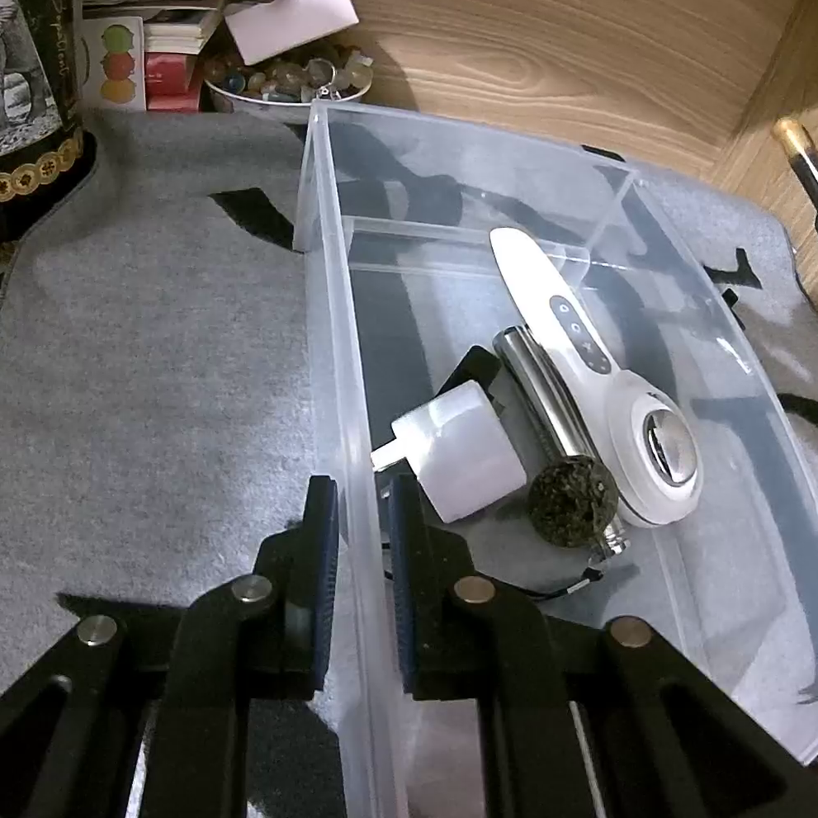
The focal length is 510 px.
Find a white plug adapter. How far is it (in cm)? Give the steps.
Location: (460, 450)
Endpoints: (418, 407), (474, 512)
Size in pixels = √((474 - 418)² + (512 - 407)²) = 119 px
Actual size ≈ 3.6 cm
Distance = focal length · actual size / size in pixels = 510 · 3.6 / 119 = 15.4 cm
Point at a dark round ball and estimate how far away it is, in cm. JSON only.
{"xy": [571, 503], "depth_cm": 16.0}
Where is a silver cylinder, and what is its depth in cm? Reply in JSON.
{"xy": [542, 392], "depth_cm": 19.2}
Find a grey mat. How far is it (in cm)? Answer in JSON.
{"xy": [138, 409], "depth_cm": 17.4}
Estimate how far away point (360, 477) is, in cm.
9.8
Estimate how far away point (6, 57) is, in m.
0.127
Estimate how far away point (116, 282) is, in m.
0.203
